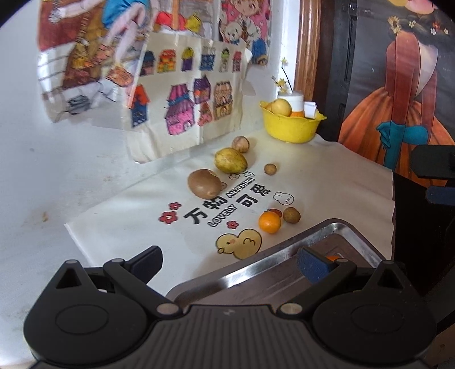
Is the small orange at pixel (x=269, y=222)'s width bigger than 51 mm? Yes or no?
Answer:
No.
How distant is the small orange at pixel (x=269, y=222) from the brown kiwi-like fruit at pixel (x=204, y=183)? Give it in mm.
Answer:
128 mm.
How far back from the lens is the brown kiwi-like fruit at pixel (x=204, y=183)? Give it in mm.
Answer:
359 mm.
How much distance separates the camera from the metal tray? Give it in mm.
Answer:
247 mm.
